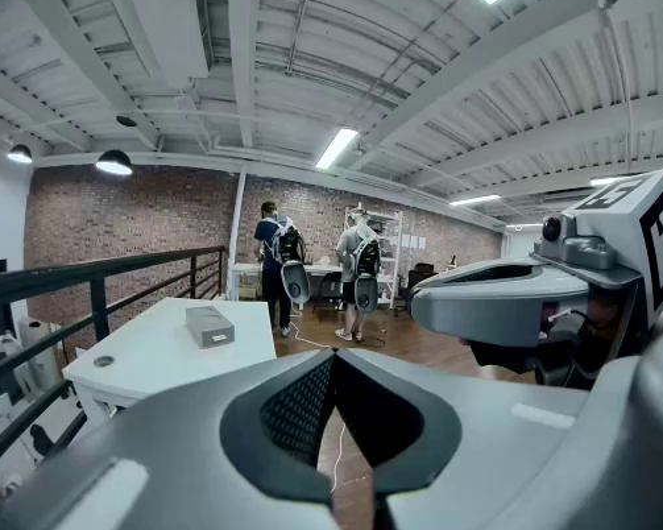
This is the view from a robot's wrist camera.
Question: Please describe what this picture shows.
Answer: A gripper is in the foreground of a workshop-like room with a brick wall, a grey box on a white table, a second gripper-like device on the right, and people wearing backpacks near a workbench.

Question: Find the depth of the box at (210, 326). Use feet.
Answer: 1.9

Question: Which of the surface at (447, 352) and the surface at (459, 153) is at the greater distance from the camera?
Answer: surface at (459, 153)

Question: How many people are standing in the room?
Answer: Two people are standing in the room.

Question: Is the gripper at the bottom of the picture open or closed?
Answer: The gripper looks closed or nearly closed, with its fingertips meeting.

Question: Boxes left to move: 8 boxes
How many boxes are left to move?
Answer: There are 8 boxes left to move.

